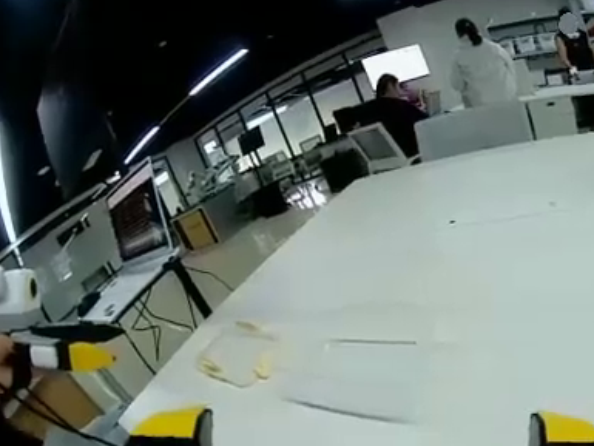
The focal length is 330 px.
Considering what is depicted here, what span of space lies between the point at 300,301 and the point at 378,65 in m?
2.787

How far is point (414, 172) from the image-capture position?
3.542 ft

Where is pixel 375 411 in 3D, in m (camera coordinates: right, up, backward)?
(0.072, -0.189, -0.279)

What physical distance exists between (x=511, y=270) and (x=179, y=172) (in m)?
5.930

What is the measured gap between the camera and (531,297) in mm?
304

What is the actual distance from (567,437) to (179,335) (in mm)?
2768

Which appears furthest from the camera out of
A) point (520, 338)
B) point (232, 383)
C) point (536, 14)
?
point (536, 14)

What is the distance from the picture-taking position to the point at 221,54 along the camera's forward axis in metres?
4.334

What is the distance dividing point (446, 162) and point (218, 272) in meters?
2.978

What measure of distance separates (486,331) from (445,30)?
16.075ft

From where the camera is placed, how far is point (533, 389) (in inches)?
7.96

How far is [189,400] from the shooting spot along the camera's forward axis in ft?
1.446

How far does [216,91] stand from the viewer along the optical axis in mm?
5513

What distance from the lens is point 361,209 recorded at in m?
0.923

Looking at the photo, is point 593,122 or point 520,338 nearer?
point 520,338

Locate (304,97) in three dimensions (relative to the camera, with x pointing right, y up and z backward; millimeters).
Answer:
(57, 2166, -5357)

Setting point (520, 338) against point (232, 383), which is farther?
point (232, 383)

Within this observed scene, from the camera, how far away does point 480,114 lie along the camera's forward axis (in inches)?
39.56

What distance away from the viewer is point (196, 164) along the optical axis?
572.7 centimetres

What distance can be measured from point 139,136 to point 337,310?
6298 mm

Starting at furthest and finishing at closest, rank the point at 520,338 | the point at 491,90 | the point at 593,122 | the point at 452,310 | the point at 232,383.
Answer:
the point at 593,122, the point at 491,90, the point at 232,383, the point at 452,310, the point at 520,338

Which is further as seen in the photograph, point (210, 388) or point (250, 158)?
point (250, 158)

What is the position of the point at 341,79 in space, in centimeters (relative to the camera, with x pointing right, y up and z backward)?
(65.6, 246.3, -513.5)
